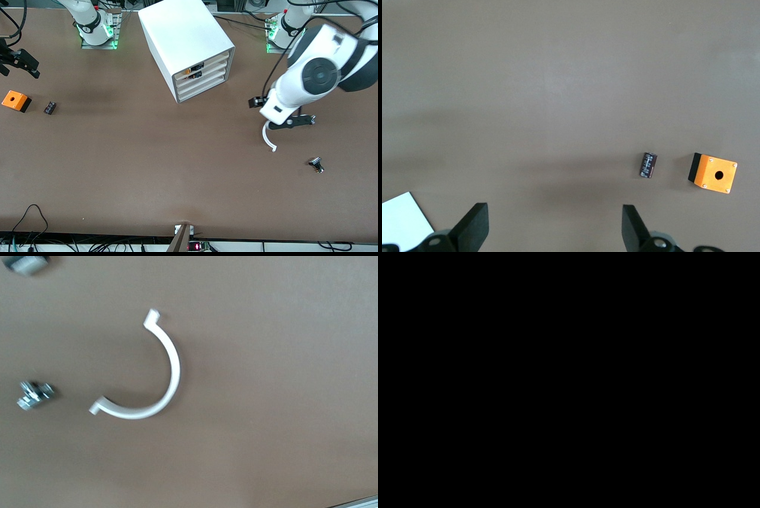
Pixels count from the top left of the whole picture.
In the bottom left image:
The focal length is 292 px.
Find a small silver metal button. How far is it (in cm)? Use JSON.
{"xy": [34, 393], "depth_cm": 47.3}
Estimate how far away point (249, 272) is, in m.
0.402
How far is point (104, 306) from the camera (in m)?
0.433
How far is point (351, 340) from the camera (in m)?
0.424
